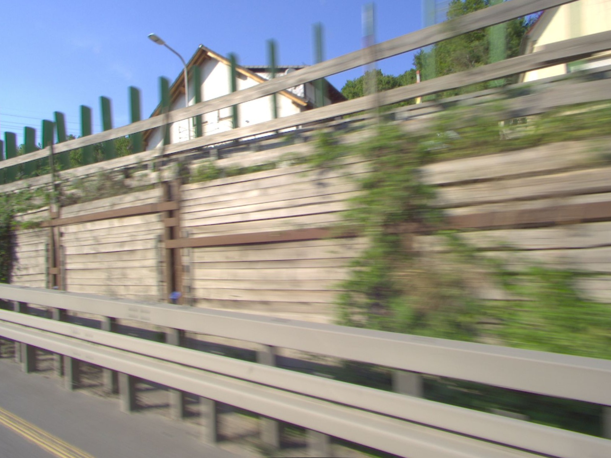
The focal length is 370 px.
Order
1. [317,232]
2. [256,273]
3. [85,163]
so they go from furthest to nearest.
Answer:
1. [85,163]
2. [256,273]
3. [317,232]

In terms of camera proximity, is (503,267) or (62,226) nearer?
(503,267)

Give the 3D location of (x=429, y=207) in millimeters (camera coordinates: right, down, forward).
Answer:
(1023, -174, 3083)

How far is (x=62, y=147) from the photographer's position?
659cm

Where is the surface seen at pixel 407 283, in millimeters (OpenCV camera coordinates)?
(821, 416, 2995)

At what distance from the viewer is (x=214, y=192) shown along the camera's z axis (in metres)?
4.36

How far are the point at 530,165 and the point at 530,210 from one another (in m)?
0.32

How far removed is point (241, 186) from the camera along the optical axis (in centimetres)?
413

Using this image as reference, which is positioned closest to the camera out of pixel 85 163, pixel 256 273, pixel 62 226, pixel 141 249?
pixel 256 273

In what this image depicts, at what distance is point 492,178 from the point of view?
289cm

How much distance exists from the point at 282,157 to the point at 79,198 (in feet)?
13.4

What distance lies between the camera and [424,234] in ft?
10.2

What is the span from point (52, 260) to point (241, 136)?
169 inches

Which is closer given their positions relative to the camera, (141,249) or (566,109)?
(566,109)

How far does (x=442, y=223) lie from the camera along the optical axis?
9.92 ft

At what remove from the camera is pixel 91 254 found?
5727mm

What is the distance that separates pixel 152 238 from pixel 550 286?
4.41m

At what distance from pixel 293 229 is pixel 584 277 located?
238 centimetres

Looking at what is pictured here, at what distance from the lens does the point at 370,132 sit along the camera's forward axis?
3.45m

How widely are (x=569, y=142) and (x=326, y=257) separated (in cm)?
210

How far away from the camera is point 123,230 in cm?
525

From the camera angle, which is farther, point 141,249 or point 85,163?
point 85,163

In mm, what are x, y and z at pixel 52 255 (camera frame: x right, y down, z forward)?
(-4267, 441, 6336)
